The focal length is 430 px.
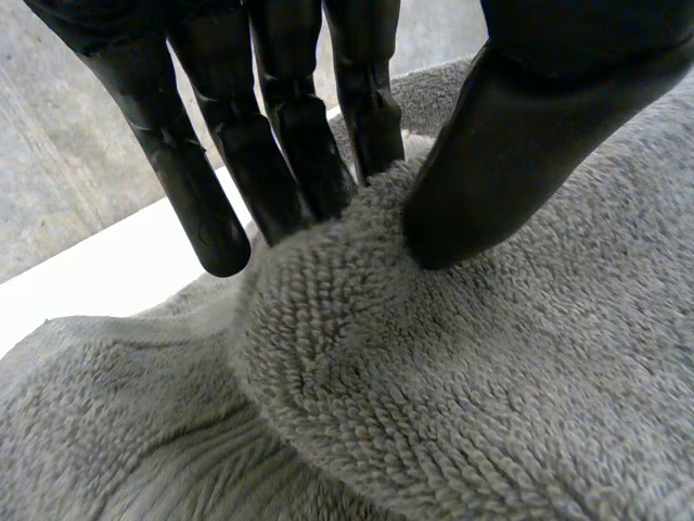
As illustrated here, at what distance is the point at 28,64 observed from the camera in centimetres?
46.2

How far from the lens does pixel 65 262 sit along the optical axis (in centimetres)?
46.8

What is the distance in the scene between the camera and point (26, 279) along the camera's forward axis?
45.7 cm

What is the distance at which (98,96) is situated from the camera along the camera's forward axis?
1.681ft

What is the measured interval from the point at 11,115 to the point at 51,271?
0.17m

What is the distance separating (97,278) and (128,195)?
0.19 metres

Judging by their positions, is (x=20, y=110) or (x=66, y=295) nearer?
(x=66, y=295)

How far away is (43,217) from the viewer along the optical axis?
487 mm

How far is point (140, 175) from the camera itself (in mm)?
557

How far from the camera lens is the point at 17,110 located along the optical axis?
1.510 feet

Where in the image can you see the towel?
(455,380)

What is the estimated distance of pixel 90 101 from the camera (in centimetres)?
50.7

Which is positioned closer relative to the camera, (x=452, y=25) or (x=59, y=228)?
(x=59, y=228)

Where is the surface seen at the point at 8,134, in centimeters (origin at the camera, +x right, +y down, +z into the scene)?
(-36.8, -14.1, 45.7)

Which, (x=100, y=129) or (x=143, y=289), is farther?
(x=100, y=129)

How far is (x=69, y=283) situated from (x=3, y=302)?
0.245ft

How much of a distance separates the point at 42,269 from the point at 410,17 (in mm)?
726

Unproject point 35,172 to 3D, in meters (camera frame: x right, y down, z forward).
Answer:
(-0.354, -0.104, 0.477)
